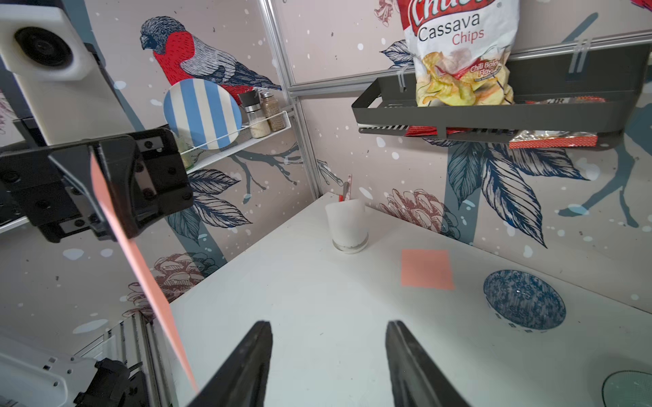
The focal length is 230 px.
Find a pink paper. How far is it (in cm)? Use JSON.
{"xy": [103, 194], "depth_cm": 13.4}
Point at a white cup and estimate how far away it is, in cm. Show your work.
Pixel: (347, 219)
Edges: (330, 230), (367, 223)
Size in the image = √((367 - 330)² + (230 - 223)²) = 38 px
Physical size ≈ 10.7 cm
Depth = focal length · physical size / size in the image = 230 · 10.7 / 38 = 64.8 cm
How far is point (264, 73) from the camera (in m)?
0.789
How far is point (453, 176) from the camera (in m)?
0.599
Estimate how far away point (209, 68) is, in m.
0.682
